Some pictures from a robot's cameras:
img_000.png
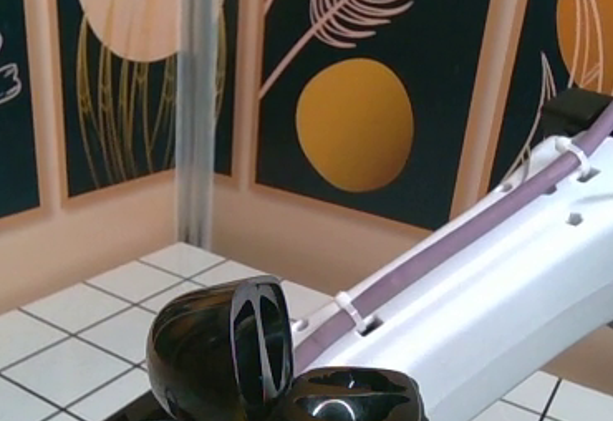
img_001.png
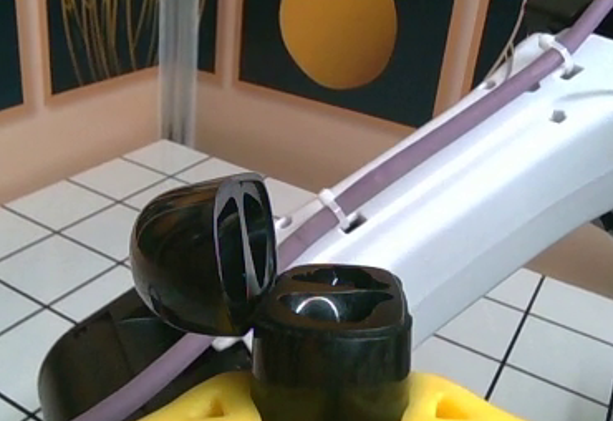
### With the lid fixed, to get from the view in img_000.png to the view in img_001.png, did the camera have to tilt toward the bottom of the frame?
yes

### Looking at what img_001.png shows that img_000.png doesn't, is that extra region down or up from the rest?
down

